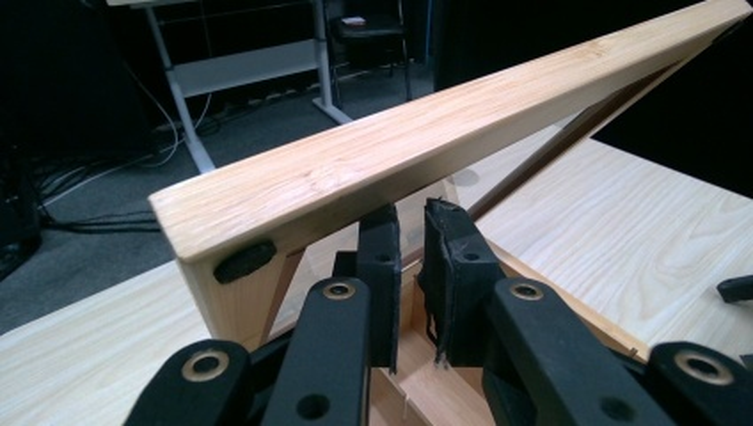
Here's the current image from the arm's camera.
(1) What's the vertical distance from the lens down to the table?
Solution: 30.3 centimetres.
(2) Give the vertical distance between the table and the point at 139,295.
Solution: 0.0 centimetres.
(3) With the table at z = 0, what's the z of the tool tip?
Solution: 22.9 centimetres.
